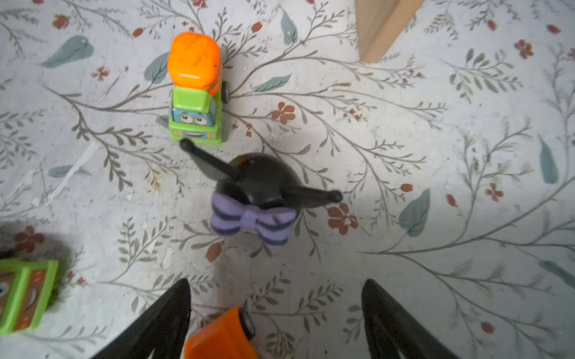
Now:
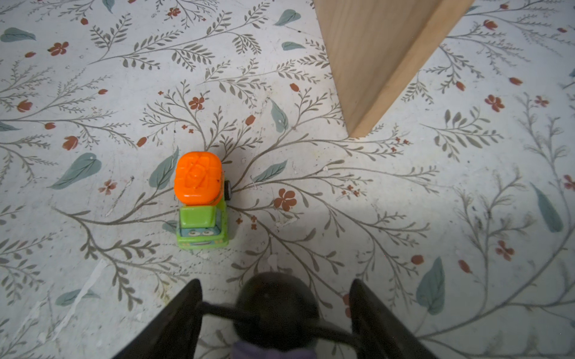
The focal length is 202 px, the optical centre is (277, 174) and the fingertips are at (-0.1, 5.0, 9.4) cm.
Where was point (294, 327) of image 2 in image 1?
[277, 189]
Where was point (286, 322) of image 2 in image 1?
[270, 184]
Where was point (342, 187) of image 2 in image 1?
[344, 110]
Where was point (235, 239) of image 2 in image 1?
[228, 142]
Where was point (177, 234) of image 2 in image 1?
[170, 121]
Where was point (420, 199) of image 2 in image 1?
[422, 133]
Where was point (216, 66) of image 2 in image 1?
out of view
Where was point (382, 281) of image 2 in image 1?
[368, 201]
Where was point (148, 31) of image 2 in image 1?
out of view
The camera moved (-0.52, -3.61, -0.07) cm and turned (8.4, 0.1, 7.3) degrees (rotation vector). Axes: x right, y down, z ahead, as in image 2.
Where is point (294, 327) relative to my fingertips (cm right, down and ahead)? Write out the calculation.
Same point in image 1: (277, 189)
Lens distortion: small, but non-square pixels can throw off triangulation
Estimated depth ≈ 7.5 cm
Right of the camera ≈ 0.7 cm
Down from the camera ≈ 5.3 cm
Offset = (right, down, depth) − fingertips = (0.7, 5.3, 7.5) − (-0.1, 5.0, 9.4) = (0.8, 0.3, -1.9) cm
Between the fingers? yes
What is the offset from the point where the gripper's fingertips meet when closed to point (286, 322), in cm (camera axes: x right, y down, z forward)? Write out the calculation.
Same point in image 1: (270, 184)
Lens distortion: small
Corrected for the turn = (270, 184) rotated by (-8.4, -0.1, -7.3) degrees = (273, 215)
Disparity in y = 215 − 322 = -107 px
Pixels from centre = 215 − 174 = 41 px
Depth = (focal length × move down − pixels from centre × move ahead) ÷ disparity = (202 × (-3.61) − 41 × (-0.07)) ÷ (-107) = (-729.22 − (-2.87)) ÷ (-107) = -726.35 ÷ (-107) = 6.8 cm
Right of the camera ≈ 0.3 cm
Down from the camera ≈ 4.7 cm
Offset = (right, down, depth) − fingertips = (0.3, 4.7, 6.8) − (-0.1, 5.0, 9.4) = (0.4, -0.3, -2.6) cm
Between the fingers? maybe
